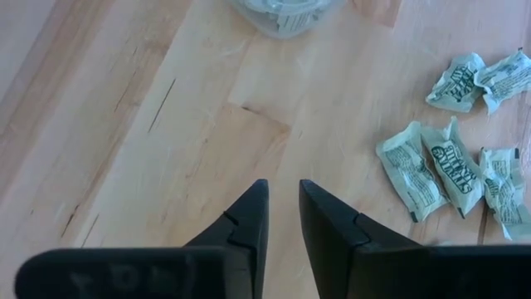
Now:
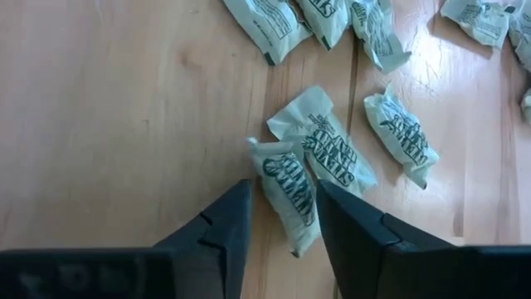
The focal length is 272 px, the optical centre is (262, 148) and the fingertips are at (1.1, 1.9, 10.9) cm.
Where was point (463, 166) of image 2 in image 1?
out of view
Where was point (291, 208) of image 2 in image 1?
out of view
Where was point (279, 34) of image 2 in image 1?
[425, 203]
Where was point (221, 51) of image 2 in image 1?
[380, 206]
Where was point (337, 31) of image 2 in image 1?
[471, 204]
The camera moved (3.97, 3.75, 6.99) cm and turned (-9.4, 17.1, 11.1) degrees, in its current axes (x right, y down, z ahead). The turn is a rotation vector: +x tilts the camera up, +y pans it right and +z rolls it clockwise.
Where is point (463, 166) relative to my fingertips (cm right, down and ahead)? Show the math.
Match in image 1: out of view, so can't triangulate
Depth ≈ 15.8 cm
Right of the camera = (x - centre x) × depth / focal length = (463 - 262) × 15.8 / 272 = 11.7 cm
Down from the camera = (y - centre y) × depth / focal length = (166 - 148) × 15.8 / 272 = 1.0 cm
From the fingertips = (right, down, depth) - fingertips = (11.7, 1.0, 15.8) - (1.1, 1.9, 10.9) = (10.6, -0.9, 4.9) cm
Between the fingers? no
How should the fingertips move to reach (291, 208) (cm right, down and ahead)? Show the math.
Match in image 1: out of view, so can't triangulate
Depth ≈ 10.6 cm
Right of the camera = (x - centre x) × depth / focal length = (291 - 262) × 10.6 / 272 = 1.1 cm
Down from the camera = (y - centre y) × depth / focal length = (208 - 148) × 10.6 / 272 = 2.3 cm
From the fingertips = (right, down, depth) - fingertips = (1.1, 2.3, 10.6) - (1.1, 1.9, 10.9) = (0.0, 0.4, -0.3) cm
Between the fingers? yes
